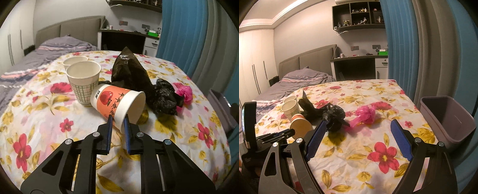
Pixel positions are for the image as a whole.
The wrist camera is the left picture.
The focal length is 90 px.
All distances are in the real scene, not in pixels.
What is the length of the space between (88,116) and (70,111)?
0.04m

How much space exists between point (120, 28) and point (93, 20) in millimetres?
575

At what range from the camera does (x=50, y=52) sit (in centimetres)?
103.2

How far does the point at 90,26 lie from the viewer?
1250 millimetres

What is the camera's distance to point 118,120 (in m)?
0.12

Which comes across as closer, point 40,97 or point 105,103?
point 105,103

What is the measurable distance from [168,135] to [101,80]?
0.23m

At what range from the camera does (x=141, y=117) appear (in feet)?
0.59

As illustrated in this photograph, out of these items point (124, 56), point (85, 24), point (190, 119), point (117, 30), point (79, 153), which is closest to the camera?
point (79, 153)

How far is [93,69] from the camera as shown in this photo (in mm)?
184

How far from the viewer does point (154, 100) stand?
171mm

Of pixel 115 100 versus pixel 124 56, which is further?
pixel 124 56

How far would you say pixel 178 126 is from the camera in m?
0.17

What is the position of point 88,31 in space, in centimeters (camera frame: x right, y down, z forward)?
(-54.1, -114.1, 129.1)

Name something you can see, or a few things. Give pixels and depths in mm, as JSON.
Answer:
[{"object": "cup", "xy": [117, 101], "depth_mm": 124}]

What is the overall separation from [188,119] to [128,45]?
4.834 feet

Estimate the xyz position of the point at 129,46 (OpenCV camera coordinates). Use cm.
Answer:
(18.8, -80.6, 136.1)

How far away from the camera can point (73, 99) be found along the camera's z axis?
19.9 cm
